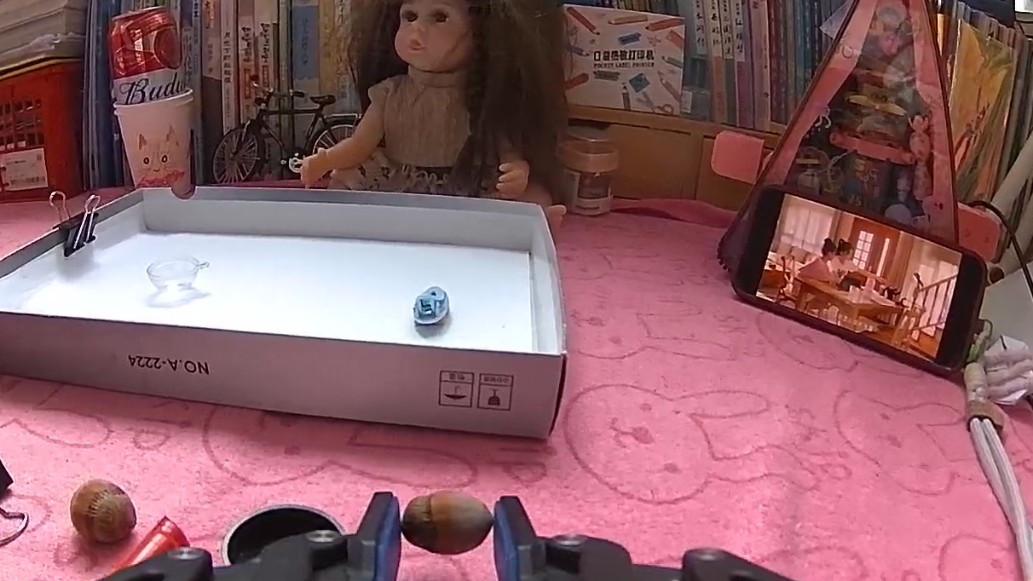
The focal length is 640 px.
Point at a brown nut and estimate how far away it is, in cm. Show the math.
Location: (446, 522)
Opposite edges: (447, 491), (447, 555)
Apparent size = 555 - 491 = 64 px
Real size ≈ 1.5 cm
Distance from the camera = focal length · real size / apparent size = 640 · 1.5 / 64 = 15.0 cm
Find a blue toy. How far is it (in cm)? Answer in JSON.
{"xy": [431, 309], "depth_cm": 31.0}
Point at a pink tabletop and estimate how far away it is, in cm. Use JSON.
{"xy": [708, 497], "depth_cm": 20.9}
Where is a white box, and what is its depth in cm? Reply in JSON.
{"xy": [248, 373], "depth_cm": 23.4}
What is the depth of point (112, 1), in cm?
50.0
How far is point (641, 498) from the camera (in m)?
0.208
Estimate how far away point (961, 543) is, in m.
0.177
